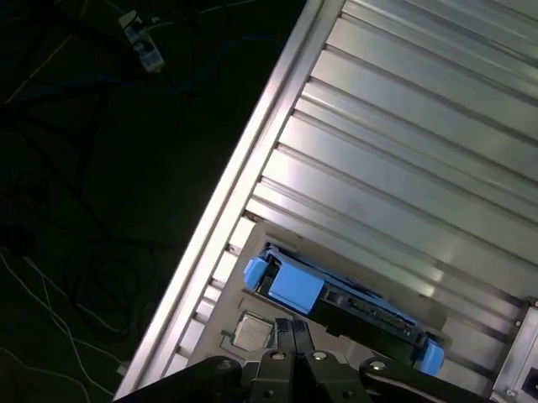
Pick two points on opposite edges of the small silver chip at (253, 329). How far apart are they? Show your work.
Physical size ~ 3.3 cm
Edges: (245, 349), (259, 318)
Size in the image = sqrt((259 - 245)**2 + (349 - 318)**2) = 34 px
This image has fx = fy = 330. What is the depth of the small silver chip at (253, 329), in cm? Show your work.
Depth = focal length * physical size / size in the image = 330 * 3.3 / 34 = 32.0 cm
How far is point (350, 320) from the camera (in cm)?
19.1
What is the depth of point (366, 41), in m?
0.355
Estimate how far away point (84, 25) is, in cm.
117.3
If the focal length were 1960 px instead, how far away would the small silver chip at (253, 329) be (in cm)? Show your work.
Depth = focal length * physical size / size in the image = 1960 * 3.3 / 34 = 190.2 cm
